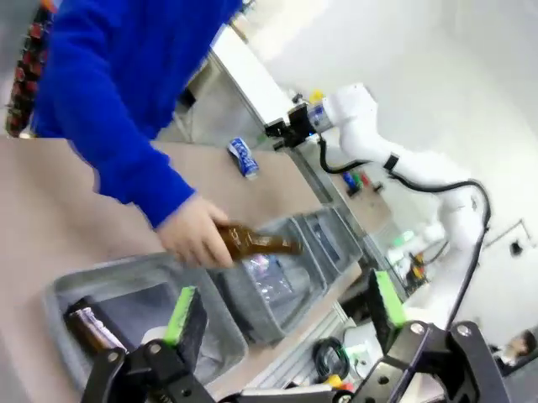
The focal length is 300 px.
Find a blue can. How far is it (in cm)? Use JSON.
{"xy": [244, 157], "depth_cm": 95.5}
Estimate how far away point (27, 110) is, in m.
0.889
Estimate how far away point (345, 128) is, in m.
0.769
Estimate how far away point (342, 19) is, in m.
2.115
